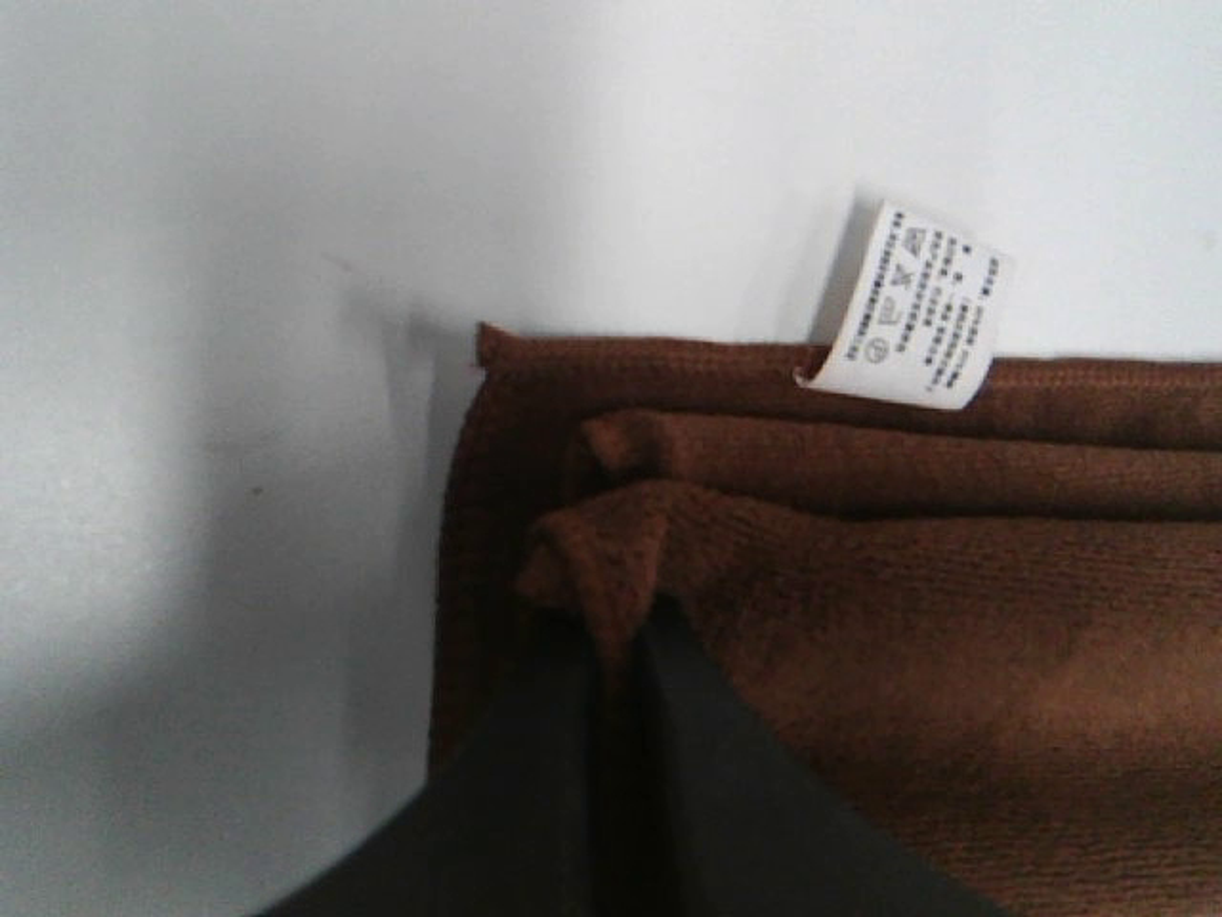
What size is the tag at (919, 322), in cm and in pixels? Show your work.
Physical size ≈ 2.7 cm
Endpoints: (888, 400), (956, 232)
Apparent size = √((956 − 888)² + (400 − 232)²) = 181 px
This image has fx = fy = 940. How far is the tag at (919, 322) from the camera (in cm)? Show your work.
Distance from the camera = focal length × physical size / apparent size = 940 × 2.7 / 181 = 14.0 cm
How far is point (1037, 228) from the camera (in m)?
0.157
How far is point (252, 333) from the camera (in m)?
0.115
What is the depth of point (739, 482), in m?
0.128
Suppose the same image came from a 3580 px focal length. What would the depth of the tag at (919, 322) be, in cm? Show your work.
Distance from the camera = focal length × physical size / apparent size = 3580 × 2.7 / 181 = 53.4 cm
